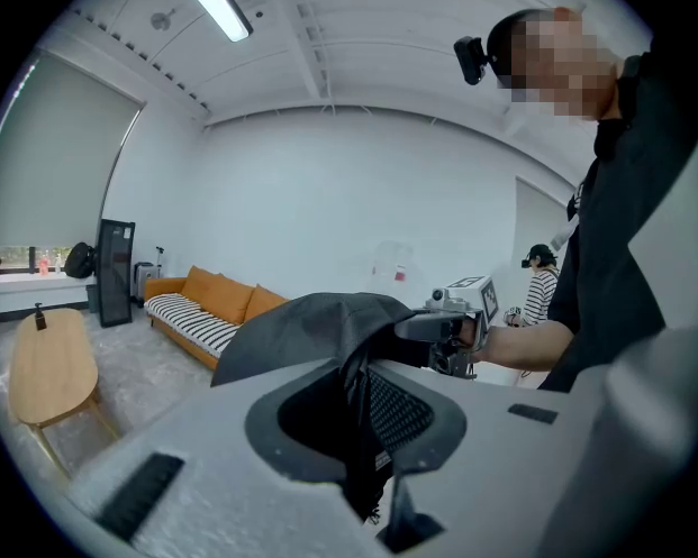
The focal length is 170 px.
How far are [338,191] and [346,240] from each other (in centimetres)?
46.7

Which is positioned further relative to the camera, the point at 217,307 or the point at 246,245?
the point at 246,245

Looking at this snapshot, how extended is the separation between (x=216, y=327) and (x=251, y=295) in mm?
402

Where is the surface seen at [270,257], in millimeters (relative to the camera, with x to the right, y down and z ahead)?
(-752, -204, 1530)

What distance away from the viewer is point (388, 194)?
1.36m

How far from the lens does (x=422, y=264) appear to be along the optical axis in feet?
4.41

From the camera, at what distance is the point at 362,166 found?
1380mm

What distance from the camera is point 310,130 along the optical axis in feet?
4.70

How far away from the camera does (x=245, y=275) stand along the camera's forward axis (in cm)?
158.1

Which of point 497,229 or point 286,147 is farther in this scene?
point 286,147

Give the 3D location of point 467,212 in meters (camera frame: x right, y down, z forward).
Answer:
(1.047, -0.589, 1.268)

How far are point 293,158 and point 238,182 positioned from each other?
70.8cm

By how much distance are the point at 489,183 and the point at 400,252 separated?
119.3cm

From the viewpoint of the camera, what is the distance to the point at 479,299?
8.87 inches

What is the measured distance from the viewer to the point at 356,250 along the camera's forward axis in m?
1.41

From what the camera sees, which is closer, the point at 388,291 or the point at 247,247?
the point at 388,291

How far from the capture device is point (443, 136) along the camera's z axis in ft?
4.09

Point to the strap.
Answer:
(360, 433)
